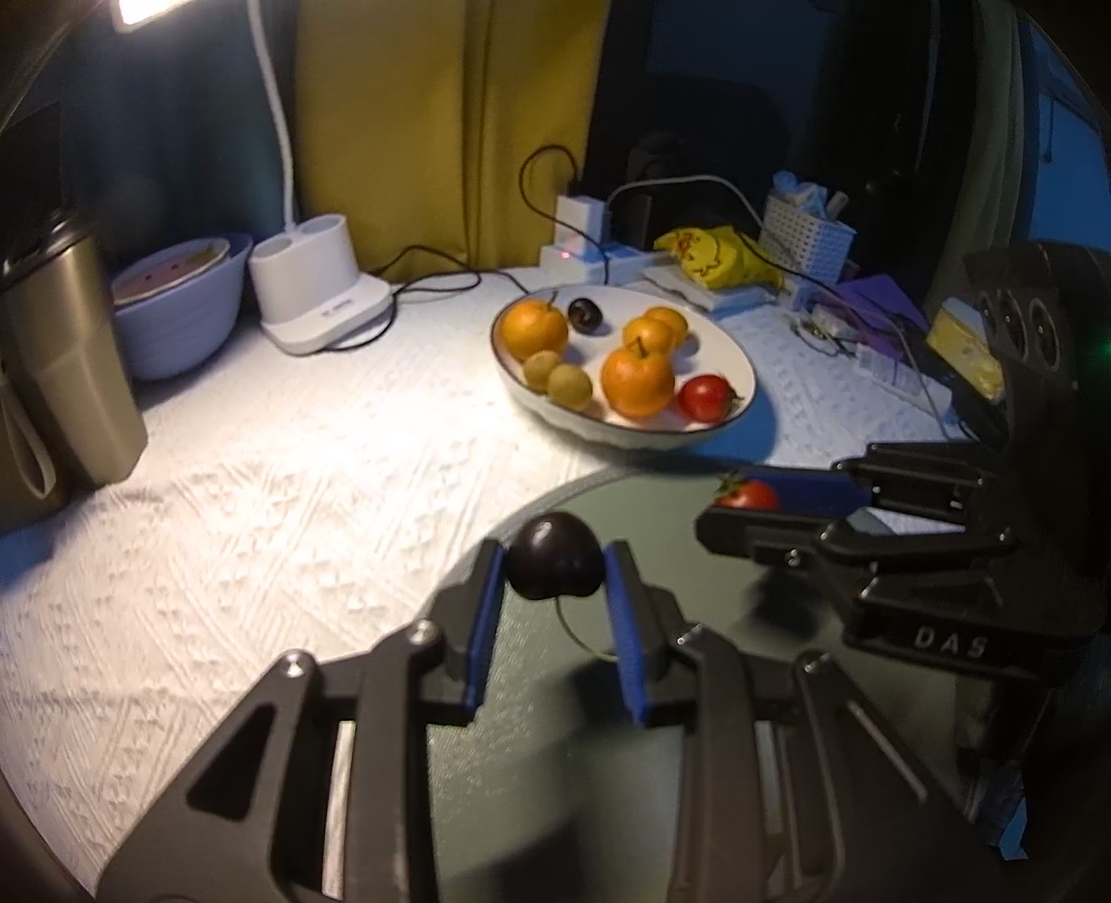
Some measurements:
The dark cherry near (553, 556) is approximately 2.7 cm in width.
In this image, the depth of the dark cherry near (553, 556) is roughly 11.0 cm.
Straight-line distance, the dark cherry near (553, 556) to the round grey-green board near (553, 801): 9.1 cm.
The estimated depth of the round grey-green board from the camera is 10.8 cm.
